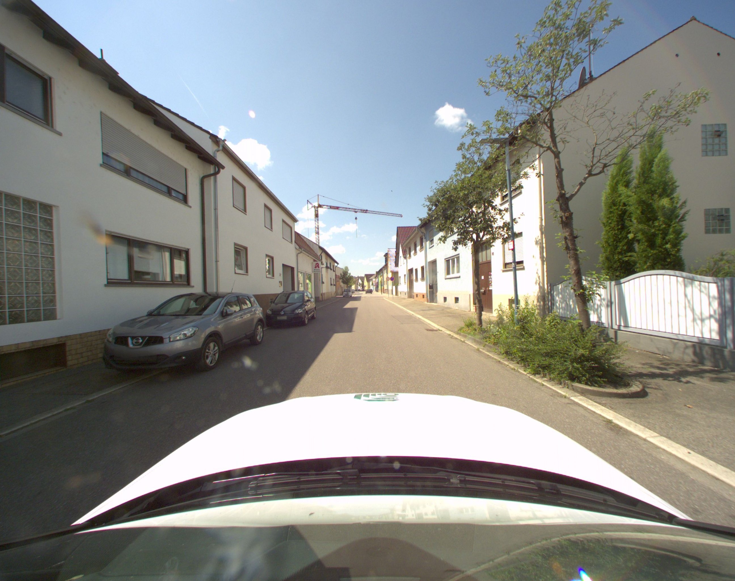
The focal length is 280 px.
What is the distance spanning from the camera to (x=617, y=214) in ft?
24.4

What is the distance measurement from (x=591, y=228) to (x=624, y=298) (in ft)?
11.7

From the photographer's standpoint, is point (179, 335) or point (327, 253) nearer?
point (179, 335)

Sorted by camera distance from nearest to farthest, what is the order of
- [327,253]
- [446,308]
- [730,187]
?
1. [730,187]
2. [446,308]
3. [327,253]

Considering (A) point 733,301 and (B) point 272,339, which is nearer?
(A) point 733,301

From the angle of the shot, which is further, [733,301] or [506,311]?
[506,311]

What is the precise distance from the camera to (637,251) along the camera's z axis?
6.61 meters

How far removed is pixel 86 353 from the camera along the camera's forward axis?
19.6ft

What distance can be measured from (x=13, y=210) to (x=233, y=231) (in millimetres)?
7468

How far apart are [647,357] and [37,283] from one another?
11681 millimetres

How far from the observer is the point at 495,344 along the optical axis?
6.36 metres

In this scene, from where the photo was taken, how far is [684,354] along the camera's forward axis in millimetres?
4871

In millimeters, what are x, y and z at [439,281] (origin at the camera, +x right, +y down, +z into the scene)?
(5034, -552, 20560)

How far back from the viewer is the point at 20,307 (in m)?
5.06

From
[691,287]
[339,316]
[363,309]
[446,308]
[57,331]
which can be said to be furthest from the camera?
[363,309]

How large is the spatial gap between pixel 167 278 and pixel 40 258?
3.97 metres

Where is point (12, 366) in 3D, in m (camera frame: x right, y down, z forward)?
(-6.40, 1.36, 4.88)

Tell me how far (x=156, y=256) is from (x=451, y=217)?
9230mm

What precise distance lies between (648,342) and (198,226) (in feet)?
43.4

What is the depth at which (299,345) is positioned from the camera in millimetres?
7686

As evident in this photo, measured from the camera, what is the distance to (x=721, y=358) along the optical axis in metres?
4.35

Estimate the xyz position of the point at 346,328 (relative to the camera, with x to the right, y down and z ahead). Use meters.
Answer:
(-1.00, 1.50, 10.66)

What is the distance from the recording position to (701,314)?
469cm
